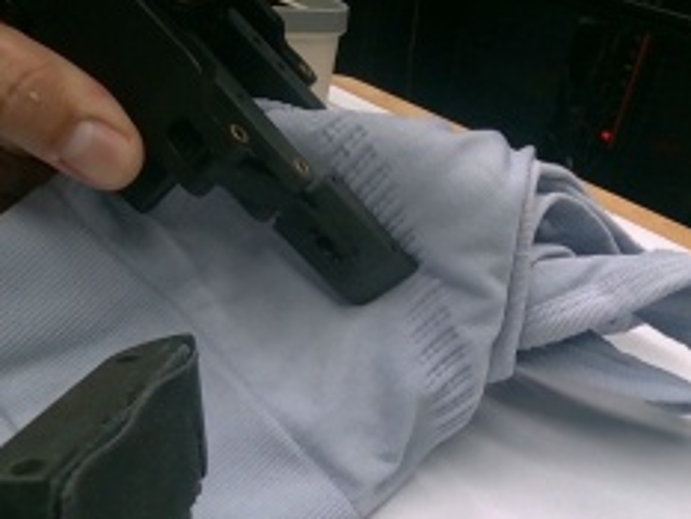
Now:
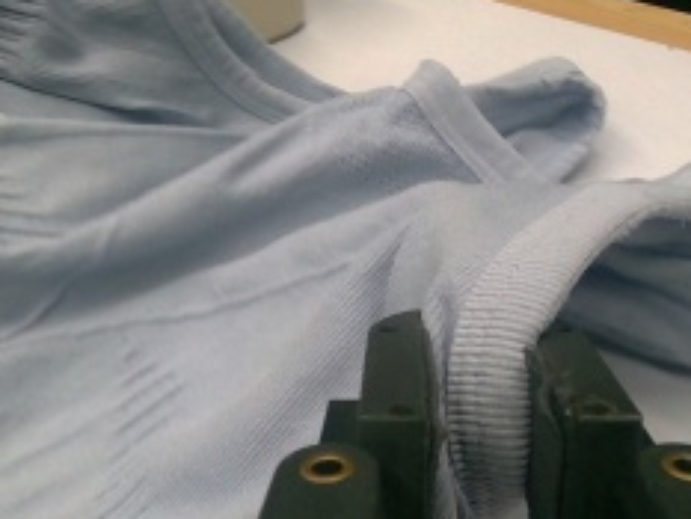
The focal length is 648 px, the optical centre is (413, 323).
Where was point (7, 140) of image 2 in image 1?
hidden
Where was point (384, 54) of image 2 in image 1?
hidden
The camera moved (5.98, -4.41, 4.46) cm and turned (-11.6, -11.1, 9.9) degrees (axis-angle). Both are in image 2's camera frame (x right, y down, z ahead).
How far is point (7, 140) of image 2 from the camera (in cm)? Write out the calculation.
Same point in image 1: hidden, so can't triangulate
Estimated depth ≈ 19.8 cm
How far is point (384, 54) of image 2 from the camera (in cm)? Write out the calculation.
Same point in image 1: hidden, so can't triangulate
Estimated depth ≈ 37.5 cm
